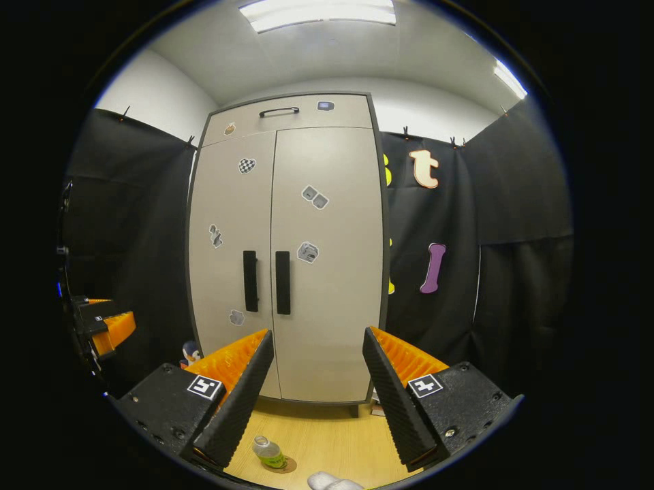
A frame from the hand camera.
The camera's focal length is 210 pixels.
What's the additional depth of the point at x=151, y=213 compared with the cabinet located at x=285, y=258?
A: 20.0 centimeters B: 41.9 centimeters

B

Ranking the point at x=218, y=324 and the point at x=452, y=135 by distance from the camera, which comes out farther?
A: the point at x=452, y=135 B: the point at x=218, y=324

A

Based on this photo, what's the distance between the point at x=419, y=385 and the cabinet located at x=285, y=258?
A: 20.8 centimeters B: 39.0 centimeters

B

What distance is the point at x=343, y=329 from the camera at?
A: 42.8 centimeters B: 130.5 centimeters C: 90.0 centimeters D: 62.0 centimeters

A

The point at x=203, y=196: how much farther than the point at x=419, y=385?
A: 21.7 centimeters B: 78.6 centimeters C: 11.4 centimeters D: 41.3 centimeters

D

